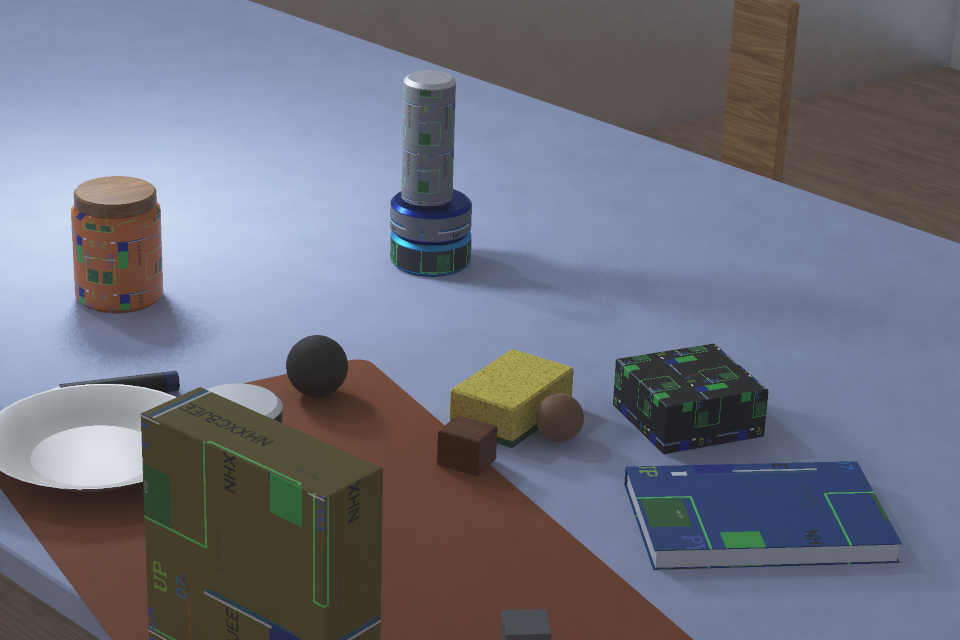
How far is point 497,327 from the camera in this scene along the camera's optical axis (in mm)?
2126

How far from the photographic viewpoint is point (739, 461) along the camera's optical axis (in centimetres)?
189.1

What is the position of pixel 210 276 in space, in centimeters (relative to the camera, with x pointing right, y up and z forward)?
(-27.7, 4.5, 221.5)

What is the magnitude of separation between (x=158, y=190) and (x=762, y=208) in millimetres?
683

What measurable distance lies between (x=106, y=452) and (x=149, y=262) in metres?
0.310

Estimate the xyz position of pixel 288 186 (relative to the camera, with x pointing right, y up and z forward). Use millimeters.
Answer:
(-218, 152, 2451)

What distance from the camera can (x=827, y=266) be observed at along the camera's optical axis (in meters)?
2.292

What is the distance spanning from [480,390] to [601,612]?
12.36 inches

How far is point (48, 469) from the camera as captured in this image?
182.8 cm

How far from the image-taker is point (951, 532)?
70.51 inches

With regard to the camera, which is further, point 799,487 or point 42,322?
point 42,322

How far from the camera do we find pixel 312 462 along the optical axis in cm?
145.2

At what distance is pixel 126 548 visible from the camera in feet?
5.654

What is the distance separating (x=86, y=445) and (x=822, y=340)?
73.1cm

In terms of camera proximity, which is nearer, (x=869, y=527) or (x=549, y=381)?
(x=869, y=527)

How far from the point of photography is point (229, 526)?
1483 mm

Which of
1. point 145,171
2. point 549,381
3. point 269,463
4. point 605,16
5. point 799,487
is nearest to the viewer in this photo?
point 269,463

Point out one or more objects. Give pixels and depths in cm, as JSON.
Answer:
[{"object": "book", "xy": [759, 515], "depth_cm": 176.9}]
